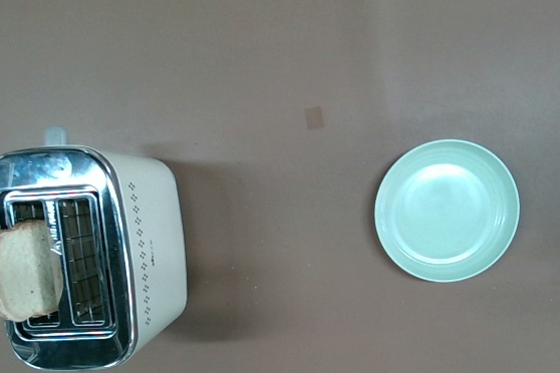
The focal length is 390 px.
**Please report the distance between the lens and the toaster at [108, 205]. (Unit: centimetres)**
40.4 cm

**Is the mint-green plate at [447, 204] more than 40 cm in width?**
no

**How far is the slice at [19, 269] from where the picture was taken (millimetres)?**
398 mm

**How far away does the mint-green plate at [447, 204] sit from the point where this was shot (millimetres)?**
557 mm

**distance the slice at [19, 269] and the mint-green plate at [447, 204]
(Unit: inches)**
20.9 in

